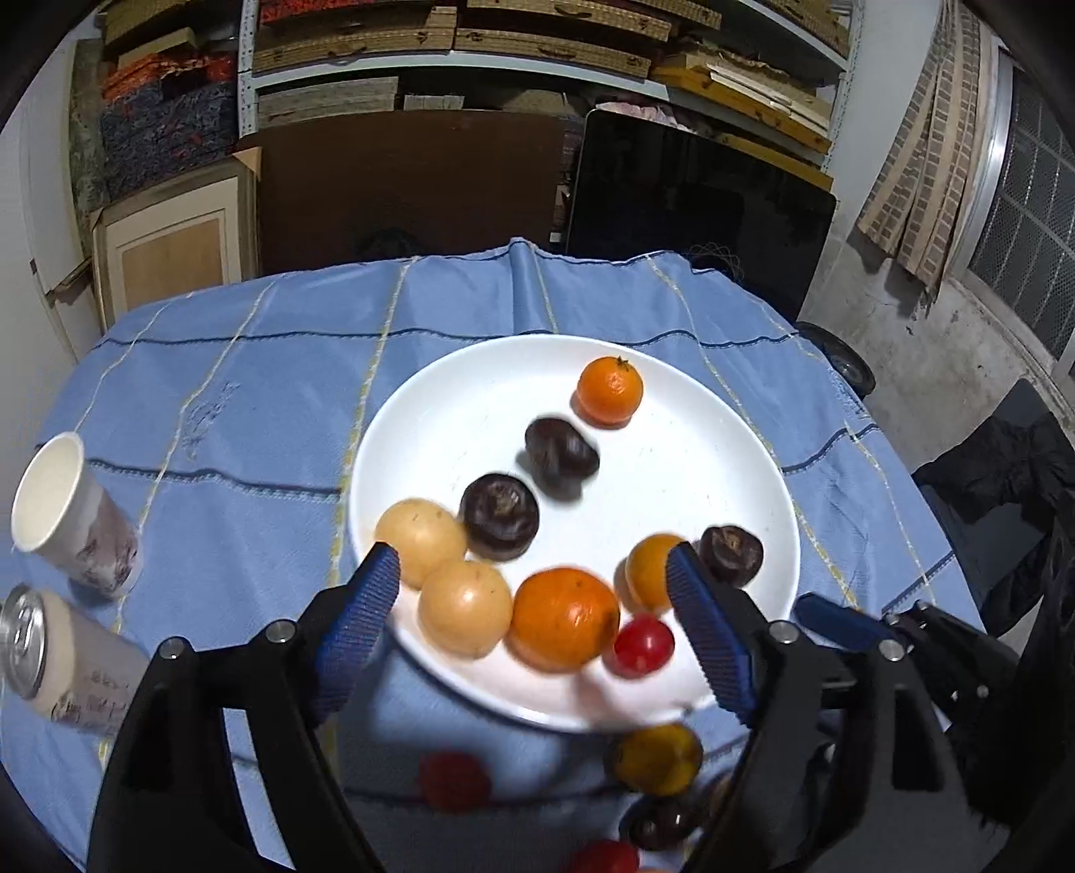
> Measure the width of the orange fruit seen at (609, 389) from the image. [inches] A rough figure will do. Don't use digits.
two inches
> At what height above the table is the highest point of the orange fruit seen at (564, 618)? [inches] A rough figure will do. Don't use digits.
two inches
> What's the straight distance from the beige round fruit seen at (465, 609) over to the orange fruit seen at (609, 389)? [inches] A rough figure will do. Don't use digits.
seven inches
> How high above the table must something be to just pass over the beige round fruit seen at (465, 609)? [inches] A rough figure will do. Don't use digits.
two inches
